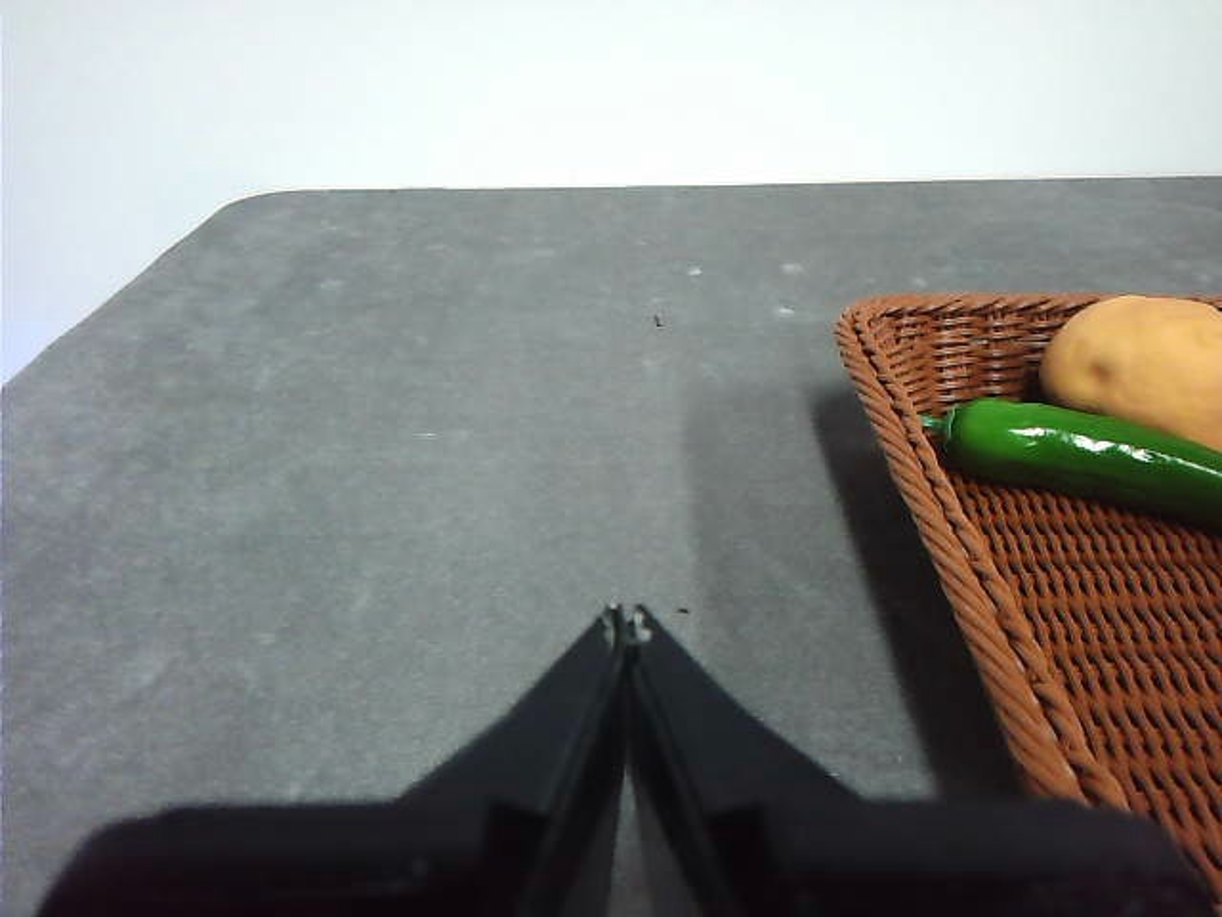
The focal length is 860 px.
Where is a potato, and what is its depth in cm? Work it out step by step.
Position in the image: (1142, 365)
Edge pixels: (1127, 419), (1162, 299)
Size in pixels = sqrt((1162 - 1127)**2 + (419 - 299)**2) = 125 px
Real size ~ 5.0 cm
Depth = focal length * real size / size in pixels = 860 * 5.0 / 125 = 34.4 cm
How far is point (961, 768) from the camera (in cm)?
25.3
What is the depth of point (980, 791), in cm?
24.6
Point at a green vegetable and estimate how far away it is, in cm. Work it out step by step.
Position in the image: (1081, 453)
Edge pixels: (1067, 493), (1084, 413)
Size in pixels = sqrt((1084 - 1067)**2 + (493 - 413)**2) = 82 px
Real size ~ 3.2 cm
Depth = focal length * real size / size in pixels = 860 * 3.2 / 82 = 33.6 cm
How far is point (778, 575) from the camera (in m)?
0.324
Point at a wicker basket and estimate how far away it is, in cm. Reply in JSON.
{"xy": [991, 574], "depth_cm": 23.7}
